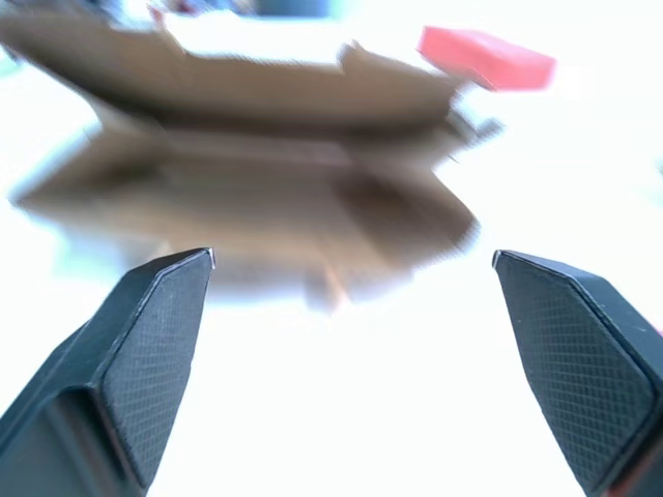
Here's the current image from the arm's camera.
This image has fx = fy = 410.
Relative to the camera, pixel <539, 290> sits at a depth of 7.9 cm.
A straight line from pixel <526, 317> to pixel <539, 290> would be 1.0 cm long.
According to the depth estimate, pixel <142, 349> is 6.3 cm from the camera.
